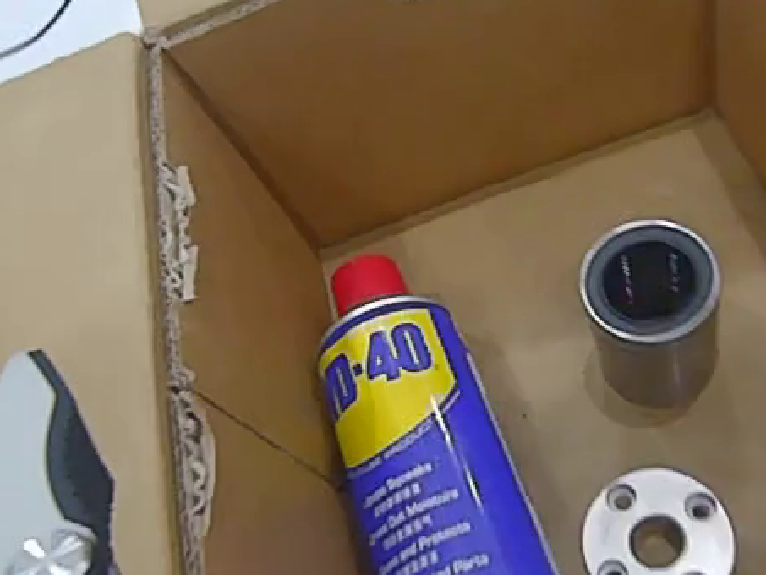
If you're looking at the metal cylinder @ 650,281 in the image and want to look at the red cap @ 371,274 next, which way do you shift your gaze, right or left?
left

Suppose the red cap @ 371,274 and the metal cylinder @ 650,281 swapped spots. In the image, which side of the red cap @ 371,274 would the metal cylinder @ 650,281 then be on: left or right?
left

